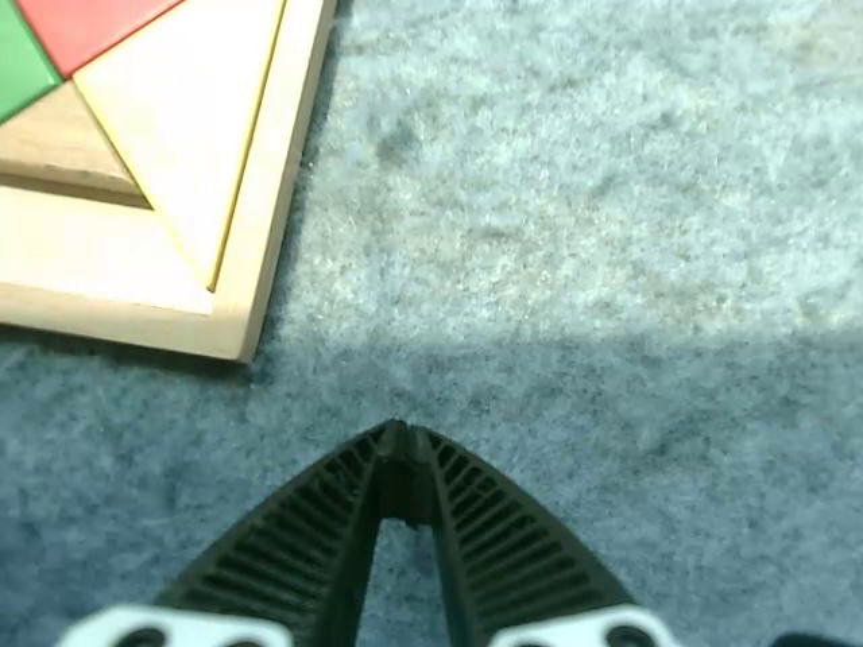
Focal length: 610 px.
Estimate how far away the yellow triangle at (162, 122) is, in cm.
15.5
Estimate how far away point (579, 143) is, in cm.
15.1
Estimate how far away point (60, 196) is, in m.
0.152
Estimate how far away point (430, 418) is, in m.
0.140
